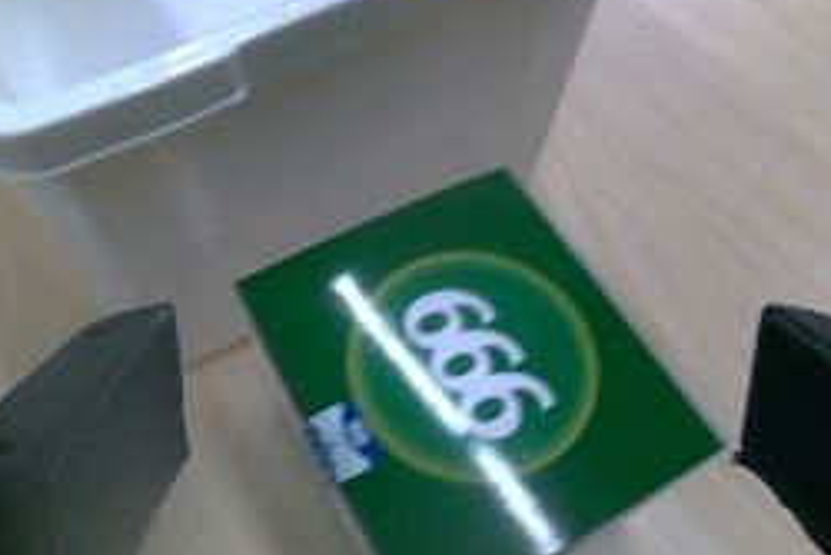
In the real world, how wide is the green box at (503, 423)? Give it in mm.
73 mm

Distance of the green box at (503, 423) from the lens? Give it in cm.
15.1 cm

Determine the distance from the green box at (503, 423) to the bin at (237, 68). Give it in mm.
88 mm

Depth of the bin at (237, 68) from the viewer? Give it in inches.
5.4 in

